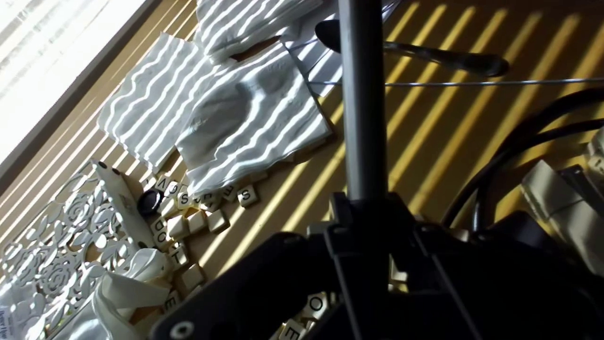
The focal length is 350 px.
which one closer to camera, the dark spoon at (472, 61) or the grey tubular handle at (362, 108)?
the grey tubular handle

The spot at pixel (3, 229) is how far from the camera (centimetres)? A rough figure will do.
about 48 cm

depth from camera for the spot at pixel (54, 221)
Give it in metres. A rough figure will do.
about 0.39 m

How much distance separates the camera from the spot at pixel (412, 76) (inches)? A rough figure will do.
about 13 in

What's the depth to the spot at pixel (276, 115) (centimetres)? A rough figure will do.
about 37 cm

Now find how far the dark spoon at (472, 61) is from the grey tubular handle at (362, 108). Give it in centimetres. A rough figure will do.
about 23 cm

